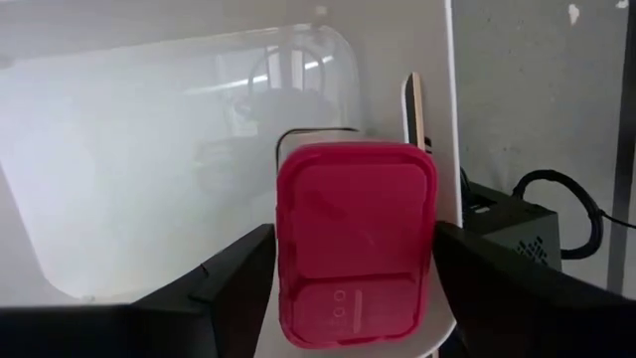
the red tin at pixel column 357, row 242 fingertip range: 1.8 cm
